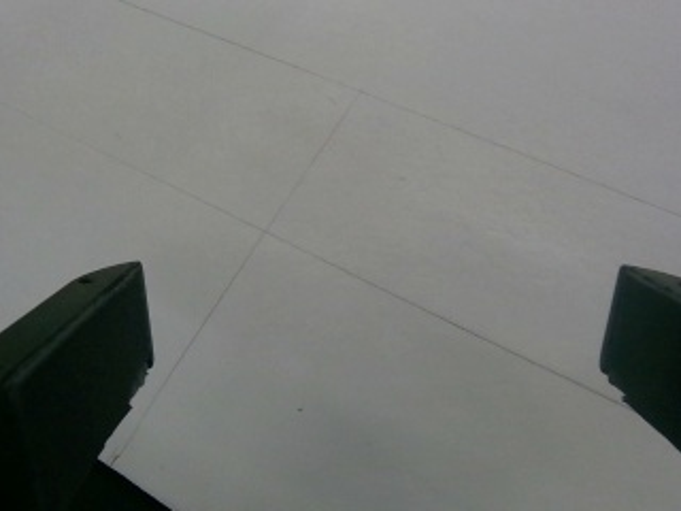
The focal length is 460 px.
What distance is there between the bare table at (360, 213) and the point at (652, 403)?
Answer:
roughly 14.1 cm
Of the point at (230, 399) and the bare table at (360, 213), which sits deeper in the scene?
Answer:
the bare table at (360, 213)
Can you measure the point at (605, 407) to the point at (556, 384)?
Answer:
roughly 1.9 cm
I want to know how far the point at (567, 407) is from the camera.
Answer:
roughly 17.5 cm
Figure out the depth difference between the point at (590, 439) and the closer point at (652, 403)
Answer:
roughly 8.5 cm
please estimate depth for the point at (235, 269)
Answer:
roughly 19.9 cm
Are the camera and the point at (605, 407) less than 30 cm apart? Write 1 for yes and 0 for no.
Answer:
1
